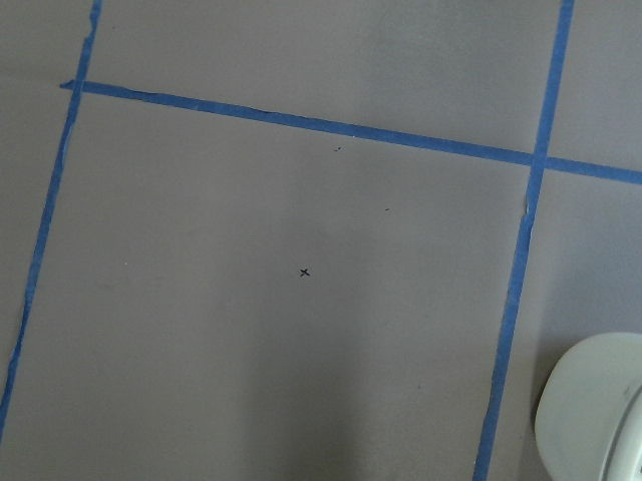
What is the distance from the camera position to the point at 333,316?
0.377 meters

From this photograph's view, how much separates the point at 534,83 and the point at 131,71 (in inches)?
13.43

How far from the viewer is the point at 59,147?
1.354 ft

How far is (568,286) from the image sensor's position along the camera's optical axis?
35.9 centimetres

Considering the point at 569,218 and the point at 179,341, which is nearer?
the point at 569,218

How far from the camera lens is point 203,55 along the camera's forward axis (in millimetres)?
404

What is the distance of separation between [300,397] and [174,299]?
0.439ft

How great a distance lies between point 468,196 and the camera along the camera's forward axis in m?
0.371

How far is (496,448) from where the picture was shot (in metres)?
0.357

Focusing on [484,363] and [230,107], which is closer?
[484,363]

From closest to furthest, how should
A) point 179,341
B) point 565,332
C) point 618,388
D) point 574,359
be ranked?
point 618,388 < point 574,359 < point 565,332 < point 179,341

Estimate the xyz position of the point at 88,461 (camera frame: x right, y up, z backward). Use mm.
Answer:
(-198, -189, -391)

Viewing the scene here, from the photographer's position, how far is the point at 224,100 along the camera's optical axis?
1.308 feet

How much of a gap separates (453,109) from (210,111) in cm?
20.4

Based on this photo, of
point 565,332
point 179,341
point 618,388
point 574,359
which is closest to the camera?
point 618,388

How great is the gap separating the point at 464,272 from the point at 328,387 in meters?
0.143

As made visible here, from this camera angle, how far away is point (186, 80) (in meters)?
0.404

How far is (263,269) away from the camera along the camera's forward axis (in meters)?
0.386

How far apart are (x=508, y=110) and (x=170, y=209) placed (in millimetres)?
291

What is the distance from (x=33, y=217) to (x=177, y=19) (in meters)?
0.217

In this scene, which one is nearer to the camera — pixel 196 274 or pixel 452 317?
pixel 452 317

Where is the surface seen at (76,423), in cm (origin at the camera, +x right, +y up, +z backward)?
(-21.0, -15.8, -39.5)

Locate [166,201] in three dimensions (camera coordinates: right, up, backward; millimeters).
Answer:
(-134, 32, -398)
